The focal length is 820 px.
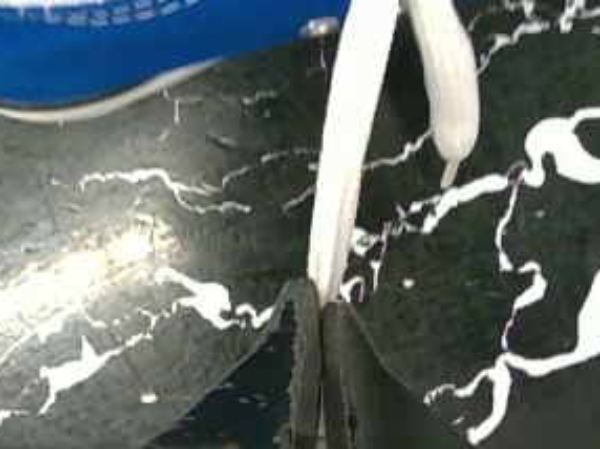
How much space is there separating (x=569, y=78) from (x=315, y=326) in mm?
120

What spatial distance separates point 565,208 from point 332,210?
0.10 metres

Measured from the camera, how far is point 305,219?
21.4cm

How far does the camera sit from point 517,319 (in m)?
0.22

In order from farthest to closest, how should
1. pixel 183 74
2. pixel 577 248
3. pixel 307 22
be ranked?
pixel 577 248, pixel 183 74, pixel 307 22

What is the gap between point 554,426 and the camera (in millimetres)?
224

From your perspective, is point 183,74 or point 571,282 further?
point 571,282

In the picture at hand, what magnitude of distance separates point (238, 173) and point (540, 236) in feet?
0.27

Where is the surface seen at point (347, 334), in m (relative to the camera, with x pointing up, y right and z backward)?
(-0.016, 0.007, -0.123)

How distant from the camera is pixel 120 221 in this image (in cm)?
21.2

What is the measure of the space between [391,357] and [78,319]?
0.410 feet

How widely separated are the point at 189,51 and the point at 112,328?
0.277 ft

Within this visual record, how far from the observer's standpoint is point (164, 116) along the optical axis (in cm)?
20.9

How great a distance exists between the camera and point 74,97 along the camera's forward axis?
0.597 ft

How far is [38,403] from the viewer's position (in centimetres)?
21.6

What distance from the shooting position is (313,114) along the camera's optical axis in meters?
0.21

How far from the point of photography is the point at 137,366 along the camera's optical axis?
0.22 meters

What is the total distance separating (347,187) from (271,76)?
0.07 m

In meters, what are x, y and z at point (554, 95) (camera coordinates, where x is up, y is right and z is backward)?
(0.034, 0.067, -0.214)

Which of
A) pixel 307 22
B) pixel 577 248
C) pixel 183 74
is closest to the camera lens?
pixel 307 22

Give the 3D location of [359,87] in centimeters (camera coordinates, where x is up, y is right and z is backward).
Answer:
(2.4, 1.1, -14.3)

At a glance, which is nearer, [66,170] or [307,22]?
[307,22]

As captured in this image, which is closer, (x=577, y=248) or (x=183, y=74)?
(x=183, y=74)
